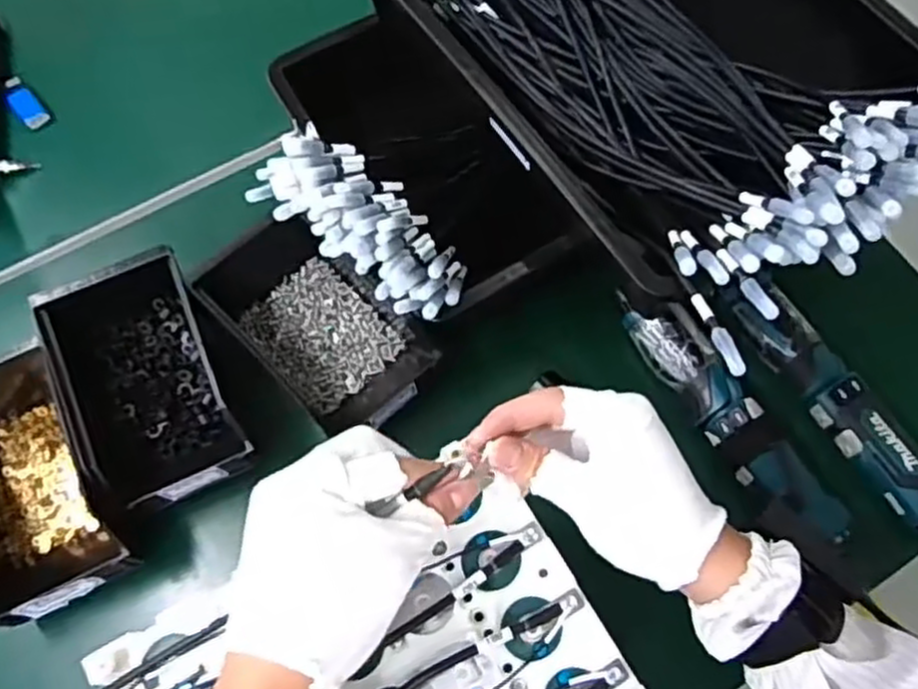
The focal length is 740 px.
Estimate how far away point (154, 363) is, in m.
0.526
